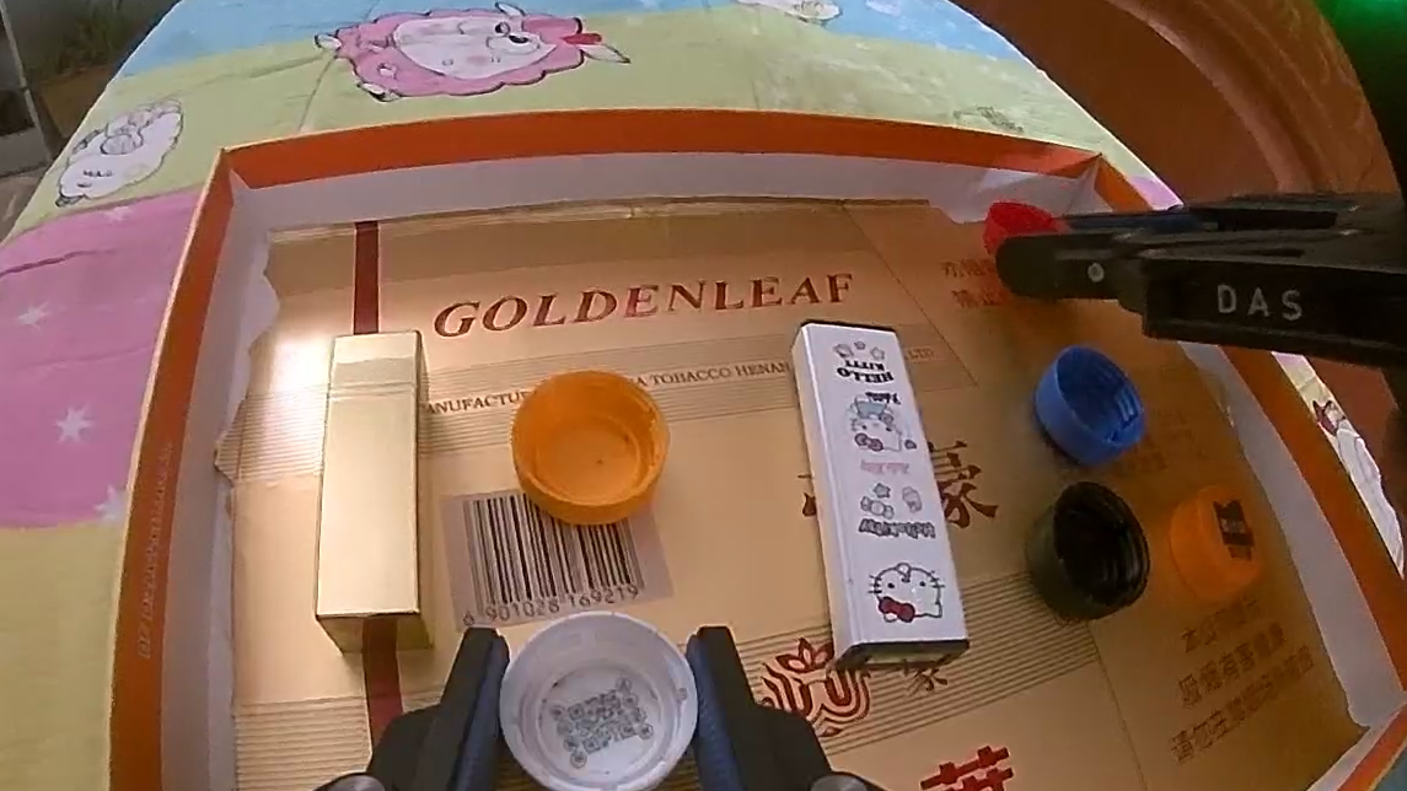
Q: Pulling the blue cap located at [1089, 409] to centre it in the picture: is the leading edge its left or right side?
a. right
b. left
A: b.
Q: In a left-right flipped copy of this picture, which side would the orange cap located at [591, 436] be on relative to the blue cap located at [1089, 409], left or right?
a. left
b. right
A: b.
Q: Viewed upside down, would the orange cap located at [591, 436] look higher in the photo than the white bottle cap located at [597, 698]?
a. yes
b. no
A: b.
